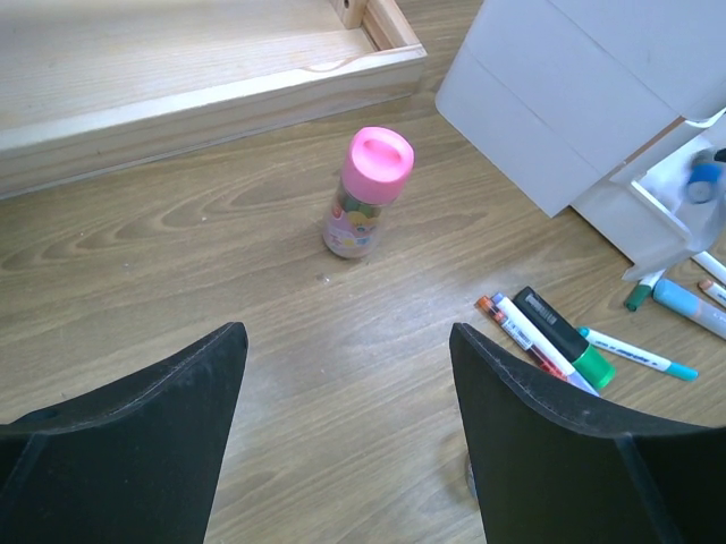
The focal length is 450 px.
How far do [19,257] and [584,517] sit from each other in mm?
391

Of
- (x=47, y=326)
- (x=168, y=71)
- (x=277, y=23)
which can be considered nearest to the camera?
(x=47, y=326)

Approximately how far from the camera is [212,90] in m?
0.35

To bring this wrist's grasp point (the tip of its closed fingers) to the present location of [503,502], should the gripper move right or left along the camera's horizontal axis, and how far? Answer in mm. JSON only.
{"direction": "right", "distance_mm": 37}

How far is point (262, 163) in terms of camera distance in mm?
397

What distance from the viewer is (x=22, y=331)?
0.31m

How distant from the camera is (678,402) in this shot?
404 mm

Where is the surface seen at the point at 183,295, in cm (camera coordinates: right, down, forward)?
(-14.1, 1.4, 34.1)

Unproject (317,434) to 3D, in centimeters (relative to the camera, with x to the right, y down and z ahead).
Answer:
(-3.6, 11.6, 32.7)

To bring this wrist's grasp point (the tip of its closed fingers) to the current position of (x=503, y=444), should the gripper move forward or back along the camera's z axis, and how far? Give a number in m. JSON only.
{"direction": "back", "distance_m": 0.053}

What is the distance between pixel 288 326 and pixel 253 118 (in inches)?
7.26

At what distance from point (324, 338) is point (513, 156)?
0.26 m

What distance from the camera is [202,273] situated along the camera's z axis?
350 mm

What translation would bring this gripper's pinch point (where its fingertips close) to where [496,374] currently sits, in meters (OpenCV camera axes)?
(0.036, 0.003, -0.049)

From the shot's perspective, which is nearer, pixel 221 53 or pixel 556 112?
pixel 556 112

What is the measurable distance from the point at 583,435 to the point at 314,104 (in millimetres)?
398

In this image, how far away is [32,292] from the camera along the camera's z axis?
0.32 metres

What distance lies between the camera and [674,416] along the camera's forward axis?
39.8 centimetres

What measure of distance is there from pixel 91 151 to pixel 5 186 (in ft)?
0.22

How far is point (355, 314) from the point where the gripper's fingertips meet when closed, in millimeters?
218

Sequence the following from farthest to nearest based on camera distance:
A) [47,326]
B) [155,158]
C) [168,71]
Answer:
[168,71] > [155,158] > [47,326]

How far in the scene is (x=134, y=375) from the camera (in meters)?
0.10

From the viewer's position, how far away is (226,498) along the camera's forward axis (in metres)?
0.30

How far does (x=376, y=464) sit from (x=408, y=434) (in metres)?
0.03

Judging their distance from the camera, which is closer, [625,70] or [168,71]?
[625,70]

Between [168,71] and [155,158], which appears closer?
[155,158]

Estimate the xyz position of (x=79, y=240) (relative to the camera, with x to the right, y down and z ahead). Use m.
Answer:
(-0.220, -0.028, 0.339)
